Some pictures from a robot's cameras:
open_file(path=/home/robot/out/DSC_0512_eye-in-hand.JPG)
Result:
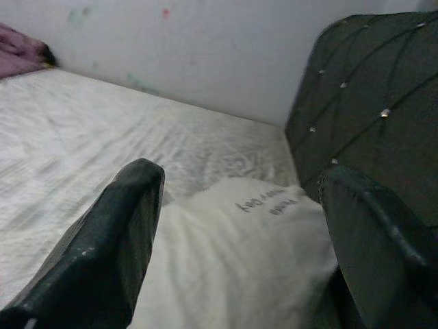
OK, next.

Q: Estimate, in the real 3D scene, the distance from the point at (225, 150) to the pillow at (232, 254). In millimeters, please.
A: Approximately 696 mm.
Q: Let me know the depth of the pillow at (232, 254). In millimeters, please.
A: That's 401 mm.
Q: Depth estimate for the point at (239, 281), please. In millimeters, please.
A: It's roughly 367 mm from the lens.
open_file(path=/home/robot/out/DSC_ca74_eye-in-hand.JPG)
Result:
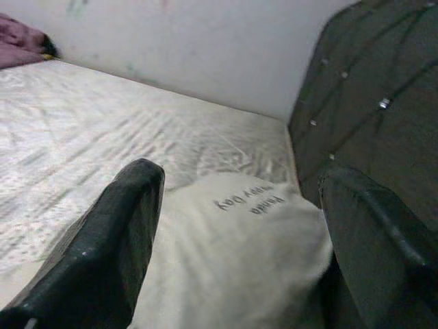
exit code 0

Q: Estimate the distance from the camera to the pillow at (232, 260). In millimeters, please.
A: The pillow at (232, 260) sits about 371 mm away.
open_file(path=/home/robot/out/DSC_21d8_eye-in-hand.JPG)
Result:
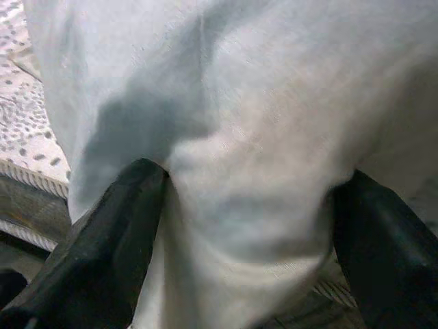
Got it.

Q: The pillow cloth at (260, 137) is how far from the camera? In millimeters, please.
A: Maybe 70 mm.
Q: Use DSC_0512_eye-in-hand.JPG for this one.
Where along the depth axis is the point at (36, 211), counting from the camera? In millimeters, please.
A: That's 607 mm.
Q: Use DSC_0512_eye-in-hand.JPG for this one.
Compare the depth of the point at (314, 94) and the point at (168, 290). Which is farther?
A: The more distant is the point at (314, 94).
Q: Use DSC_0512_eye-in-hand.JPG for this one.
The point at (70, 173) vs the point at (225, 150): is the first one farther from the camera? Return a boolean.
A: False
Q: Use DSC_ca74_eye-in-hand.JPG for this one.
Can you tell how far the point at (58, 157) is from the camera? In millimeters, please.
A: Depth: 751 mm.
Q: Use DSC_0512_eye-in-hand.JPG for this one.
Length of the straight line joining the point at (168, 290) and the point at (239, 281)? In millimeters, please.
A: Roughly 93 mm in a straight line.
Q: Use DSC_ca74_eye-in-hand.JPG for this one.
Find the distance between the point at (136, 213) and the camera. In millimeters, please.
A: Roughly 70 mm from the viewpoint.
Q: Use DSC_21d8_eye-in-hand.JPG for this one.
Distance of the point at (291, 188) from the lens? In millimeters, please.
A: 70 mm, roughly.
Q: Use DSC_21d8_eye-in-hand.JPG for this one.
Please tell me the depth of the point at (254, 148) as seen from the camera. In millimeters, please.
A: The depth is 71 mm.
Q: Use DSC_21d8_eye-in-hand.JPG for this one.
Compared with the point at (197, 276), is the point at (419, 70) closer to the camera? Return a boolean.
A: True
